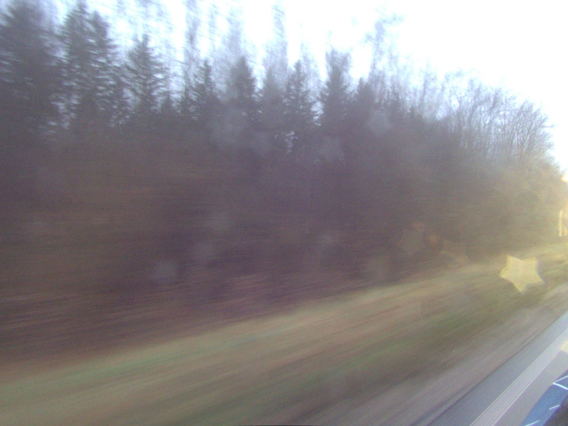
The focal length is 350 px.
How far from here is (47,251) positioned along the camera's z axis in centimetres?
607

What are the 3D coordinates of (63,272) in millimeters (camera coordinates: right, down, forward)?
(-3239, 845, 5164)

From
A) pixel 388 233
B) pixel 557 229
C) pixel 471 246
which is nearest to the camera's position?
pixel 388 233

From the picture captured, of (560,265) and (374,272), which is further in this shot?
(374,272)

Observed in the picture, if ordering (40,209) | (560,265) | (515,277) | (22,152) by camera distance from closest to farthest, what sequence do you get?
(40,209), (22,152), (515,277), (560,265)

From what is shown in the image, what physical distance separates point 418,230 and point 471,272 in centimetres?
428

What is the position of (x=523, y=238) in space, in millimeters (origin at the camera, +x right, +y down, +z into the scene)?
(12770, 1319, 18906)

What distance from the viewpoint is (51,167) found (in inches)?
219

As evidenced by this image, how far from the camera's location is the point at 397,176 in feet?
44.0

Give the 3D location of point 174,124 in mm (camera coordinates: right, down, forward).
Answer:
(-2372, -1849, 7566)

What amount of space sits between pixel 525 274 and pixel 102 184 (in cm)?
888

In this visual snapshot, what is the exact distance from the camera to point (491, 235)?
17.2 m

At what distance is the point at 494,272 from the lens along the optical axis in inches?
338

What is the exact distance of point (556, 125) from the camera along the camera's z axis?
54.1 m

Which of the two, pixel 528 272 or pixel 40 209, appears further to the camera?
pixel 528 272

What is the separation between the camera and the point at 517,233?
66.5 feet

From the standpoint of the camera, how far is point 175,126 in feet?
25.9

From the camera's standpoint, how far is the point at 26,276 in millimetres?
4530

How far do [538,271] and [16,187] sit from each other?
10.7m

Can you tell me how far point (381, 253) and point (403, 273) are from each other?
1.82 m

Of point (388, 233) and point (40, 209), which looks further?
point (388, 233)

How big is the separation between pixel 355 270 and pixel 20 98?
31.2 feet

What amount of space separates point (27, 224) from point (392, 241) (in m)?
10.4
